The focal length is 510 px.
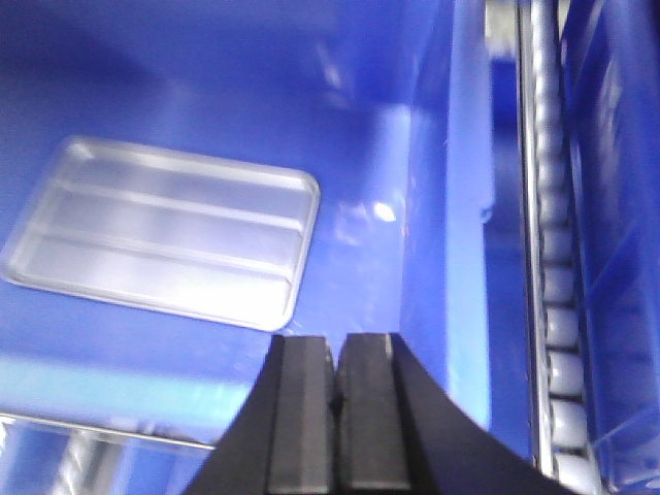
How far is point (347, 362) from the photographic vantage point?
0.10m

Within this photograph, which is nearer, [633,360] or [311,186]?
[633,360]

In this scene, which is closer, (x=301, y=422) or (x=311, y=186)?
(x=301, y=422)

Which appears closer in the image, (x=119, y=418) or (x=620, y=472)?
(x=119, y=418)

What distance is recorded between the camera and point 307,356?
0.334 ft

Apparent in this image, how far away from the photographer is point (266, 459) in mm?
75

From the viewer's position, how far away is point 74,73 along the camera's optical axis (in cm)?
53.5

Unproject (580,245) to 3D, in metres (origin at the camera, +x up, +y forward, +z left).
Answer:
(-0.013, 0.445, -0.217)

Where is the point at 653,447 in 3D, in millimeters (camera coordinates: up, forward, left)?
(-120, 285, -180)

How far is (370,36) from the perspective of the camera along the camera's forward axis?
0.45m

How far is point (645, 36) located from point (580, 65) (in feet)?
0.57

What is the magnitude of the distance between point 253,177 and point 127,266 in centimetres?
13.7

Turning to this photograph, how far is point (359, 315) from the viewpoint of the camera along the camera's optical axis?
1.362ft

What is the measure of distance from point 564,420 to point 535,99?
0.34m

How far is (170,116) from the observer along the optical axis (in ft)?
1.72

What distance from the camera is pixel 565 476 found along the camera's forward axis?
0.36 metres

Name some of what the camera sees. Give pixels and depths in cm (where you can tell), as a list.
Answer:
- silver tray (166, 242): 45.0 cm
- roller conveyor track (552, 309): 42.2 cm
- blue box (433, 216)

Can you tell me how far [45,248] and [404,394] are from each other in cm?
44.4
